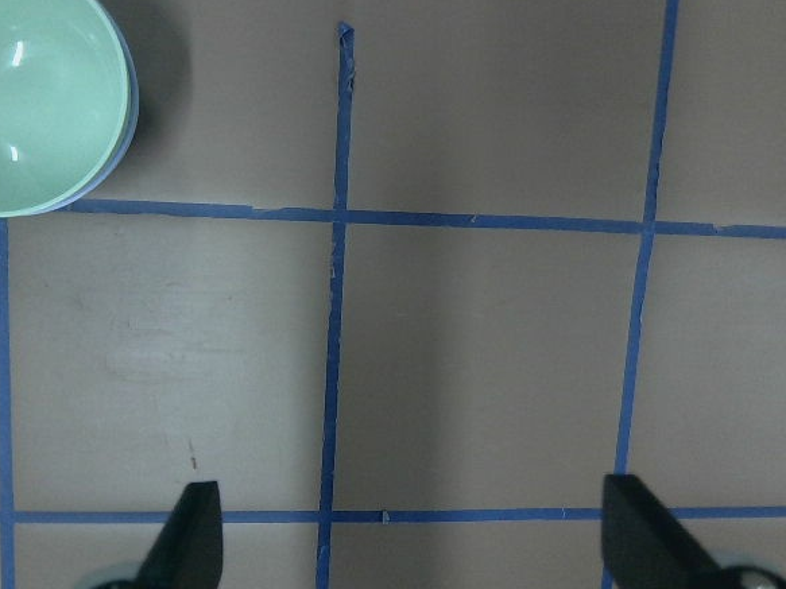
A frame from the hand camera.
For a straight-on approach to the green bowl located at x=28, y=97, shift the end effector 9.3 inches left and 5.6 inches up.
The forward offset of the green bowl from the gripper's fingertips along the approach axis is 10.9 inches.
